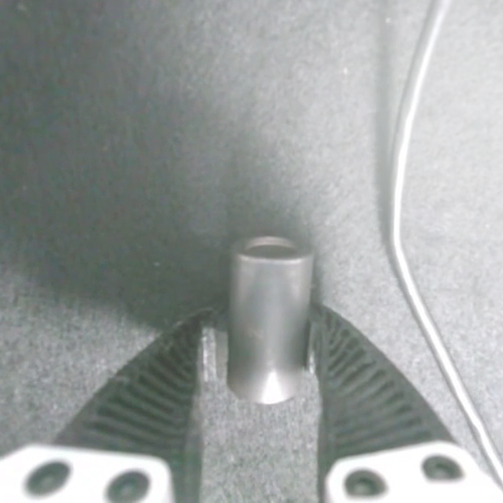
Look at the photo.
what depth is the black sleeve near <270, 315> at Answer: 0.106 meters
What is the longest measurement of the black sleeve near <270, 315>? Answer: 0.038 meters
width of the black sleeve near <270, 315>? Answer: 0.018 meters
